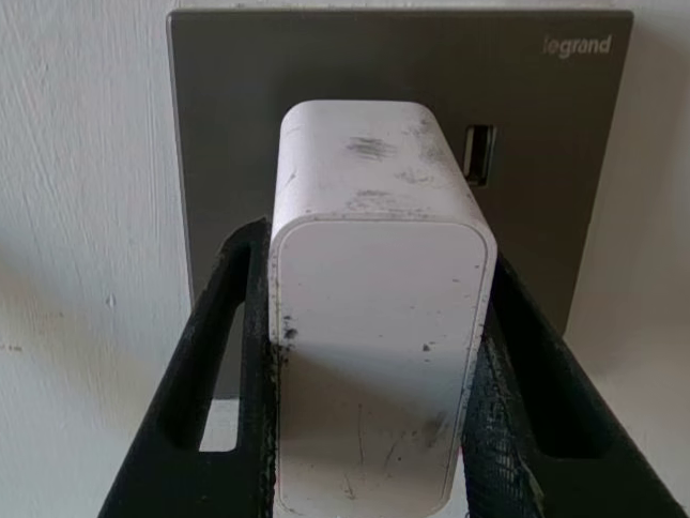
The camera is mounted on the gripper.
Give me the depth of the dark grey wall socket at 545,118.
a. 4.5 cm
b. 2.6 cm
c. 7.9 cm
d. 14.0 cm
d.

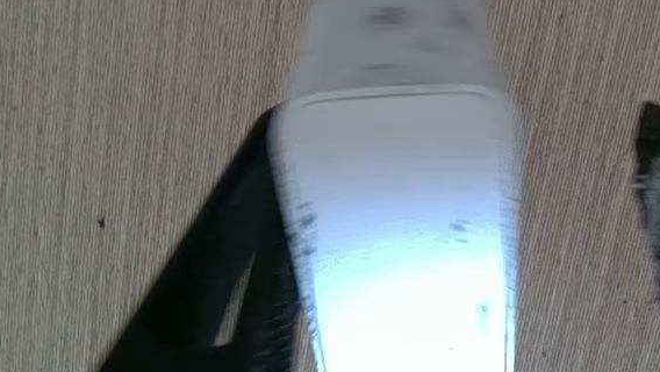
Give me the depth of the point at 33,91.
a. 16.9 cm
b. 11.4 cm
a.

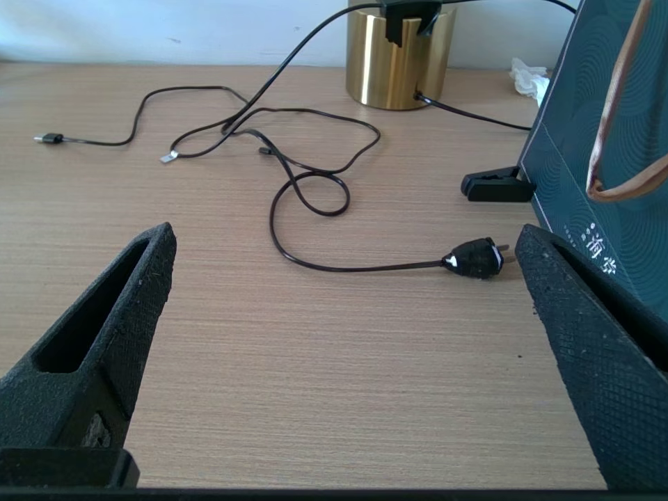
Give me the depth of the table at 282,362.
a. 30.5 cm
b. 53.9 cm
a.

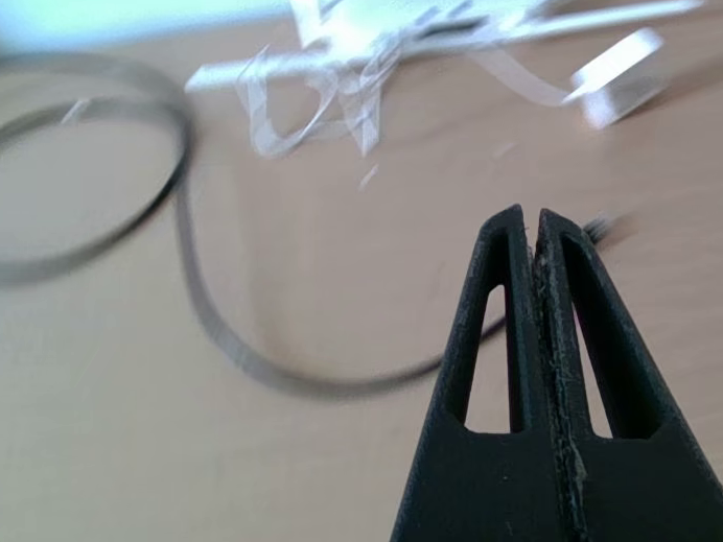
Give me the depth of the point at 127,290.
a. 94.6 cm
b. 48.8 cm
b.

